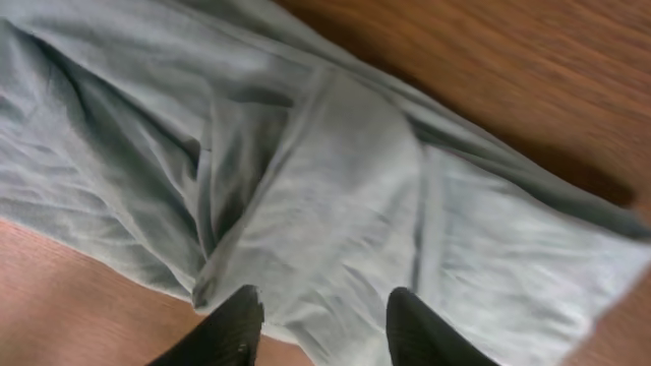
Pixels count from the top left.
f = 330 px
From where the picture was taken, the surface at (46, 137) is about 6 inches away.
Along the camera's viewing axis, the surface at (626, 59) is 5 inches out.
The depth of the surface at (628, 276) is 6 inches.
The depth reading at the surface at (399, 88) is 6 inches.
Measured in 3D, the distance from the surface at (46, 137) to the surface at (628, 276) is 11 inches.
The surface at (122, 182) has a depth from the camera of 6 inches.
